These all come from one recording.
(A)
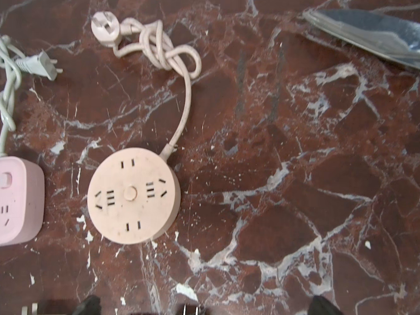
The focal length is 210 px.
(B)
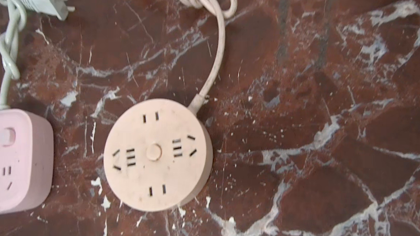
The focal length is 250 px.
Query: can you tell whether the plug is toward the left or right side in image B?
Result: left
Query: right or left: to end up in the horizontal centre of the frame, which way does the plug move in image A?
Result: right
